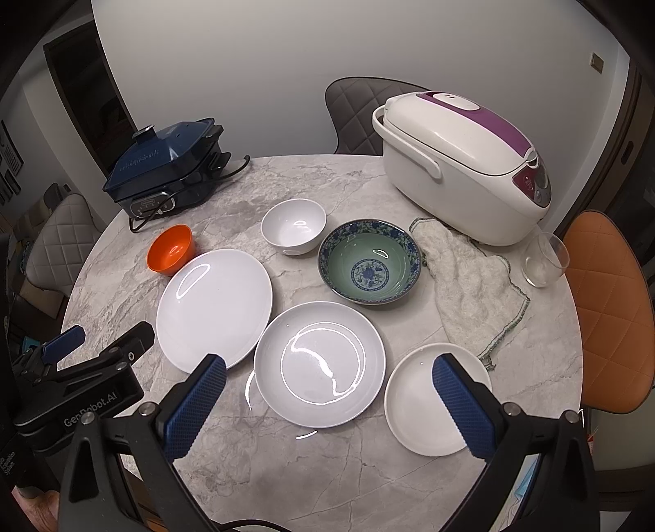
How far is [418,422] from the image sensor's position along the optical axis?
27.9 centimetres

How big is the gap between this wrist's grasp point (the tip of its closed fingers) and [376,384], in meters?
0.203

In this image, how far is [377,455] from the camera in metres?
0.263

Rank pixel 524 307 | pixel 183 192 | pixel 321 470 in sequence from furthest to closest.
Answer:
pixel 183 192 > pixel 524 307 > pixel 321 470

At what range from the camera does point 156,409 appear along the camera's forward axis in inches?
2.60

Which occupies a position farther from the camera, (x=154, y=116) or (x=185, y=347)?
(x=154, y=116)

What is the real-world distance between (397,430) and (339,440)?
0.075m

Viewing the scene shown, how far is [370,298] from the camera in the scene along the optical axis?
1.180 feet

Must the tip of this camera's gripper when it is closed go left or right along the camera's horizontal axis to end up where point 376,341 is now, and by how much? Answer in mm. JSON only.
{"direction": "right", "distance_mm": 63}

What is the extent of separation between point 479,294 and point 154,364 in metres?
0.562

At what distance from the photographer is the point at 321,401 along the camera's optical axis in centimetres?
30.7

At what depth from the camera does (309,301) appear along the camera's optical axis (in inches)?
15.11

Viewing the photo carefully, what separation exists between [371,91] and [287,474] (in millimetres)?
998

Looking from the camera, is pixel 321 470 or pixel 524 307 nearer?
pixel 321 470

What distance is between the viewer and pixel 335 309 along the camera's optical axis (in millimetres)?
360

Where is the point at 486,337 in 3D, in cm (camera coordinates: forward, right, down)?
(29.8, 22.3, 7.6)

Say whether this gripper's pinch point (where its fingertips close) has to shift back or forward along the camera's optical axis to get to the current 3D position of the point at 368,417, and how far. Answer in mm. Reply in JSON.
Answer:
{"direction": "forward", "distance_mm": 163}

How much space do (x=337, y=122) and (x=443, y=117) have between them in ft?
1.988

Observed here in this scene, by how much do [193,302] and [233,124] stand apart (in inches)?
34.73

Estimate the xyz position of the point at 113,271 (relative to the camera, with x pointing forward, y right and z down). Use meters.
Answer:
(0.470, -0.558, -0.030)

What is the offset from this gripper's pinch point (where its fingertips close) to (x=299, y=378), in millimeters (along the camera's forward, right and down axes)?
(197, -42, 94)

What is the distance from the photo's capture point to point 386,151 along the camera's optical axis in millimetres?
407

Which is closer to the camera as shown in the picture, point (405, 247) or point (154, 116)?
point (405, 247)

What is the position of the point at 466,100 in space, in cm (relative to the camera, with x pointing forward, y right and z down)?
(30.5, 24.4, -32.4)

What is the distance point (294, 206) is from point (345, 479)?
1.445 ft

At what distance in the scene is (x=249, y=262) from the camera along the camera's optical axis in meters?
0.420

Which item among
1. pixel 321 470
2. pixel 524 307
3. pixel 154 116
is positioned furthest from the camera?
pixel 154 116
